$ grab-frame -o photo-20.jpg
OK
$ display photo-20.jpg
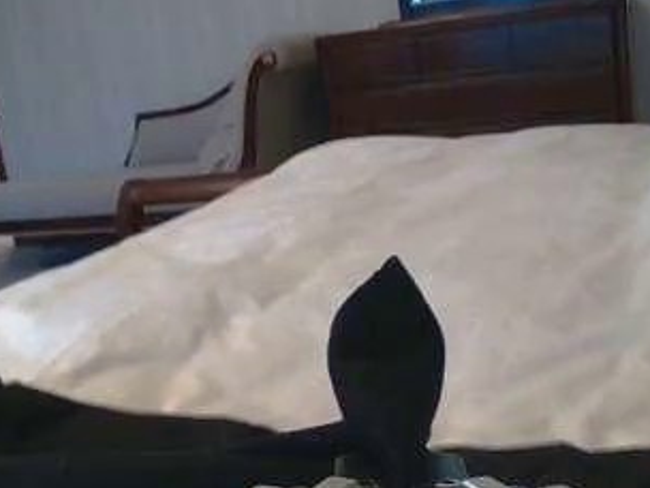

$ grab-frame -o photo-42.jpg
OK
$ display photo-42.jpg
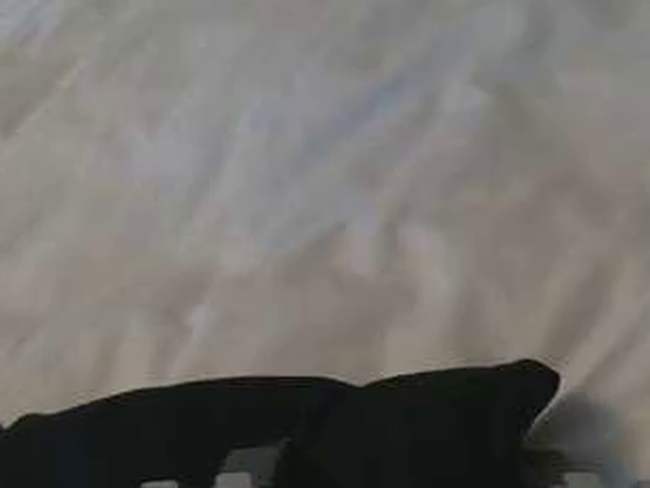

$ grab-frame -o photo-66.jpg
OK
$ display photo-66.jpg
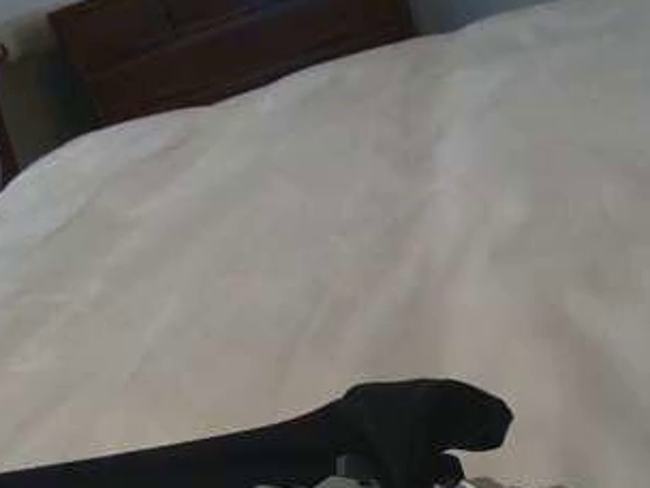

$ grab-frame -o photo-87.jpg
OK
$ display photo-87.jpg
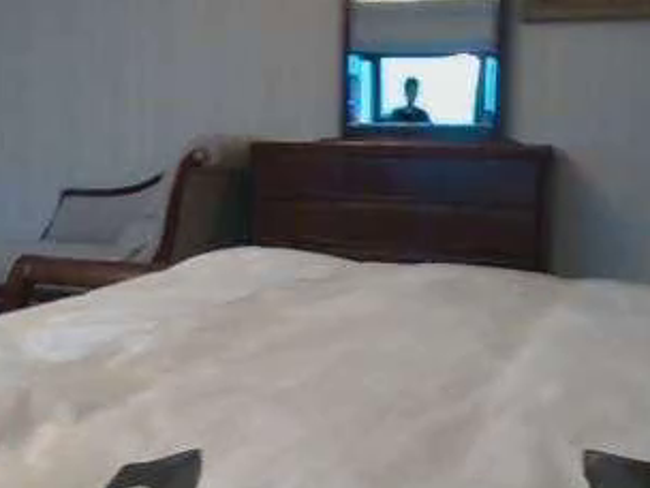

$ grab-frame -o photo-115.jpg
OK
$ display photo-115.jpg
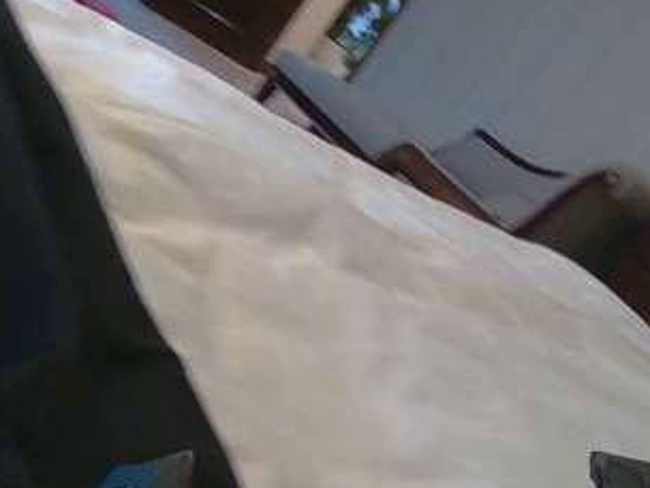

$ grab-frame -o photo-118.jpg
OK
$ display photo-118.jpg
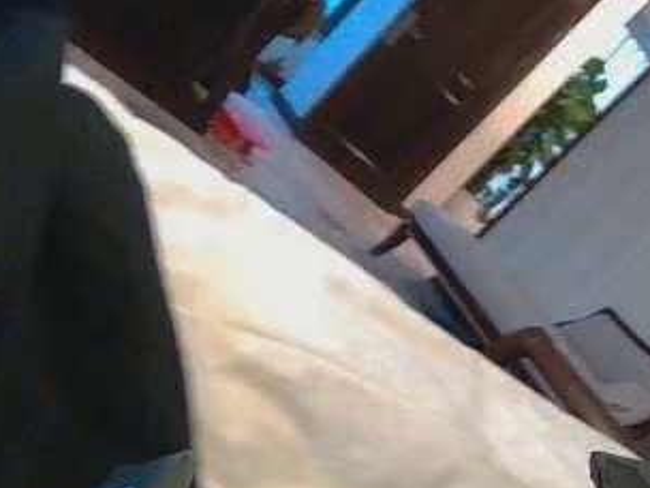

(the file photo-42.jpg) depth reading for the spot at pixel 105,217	42.2 cm
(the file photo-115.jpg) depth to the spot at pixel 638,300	294.1 cm
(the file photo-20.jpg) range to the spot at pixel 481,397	51.3 cm
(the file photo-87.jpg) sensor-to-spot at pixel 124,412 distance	65.3 cm
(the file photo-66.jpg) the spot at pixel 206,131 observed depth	105.8 cm
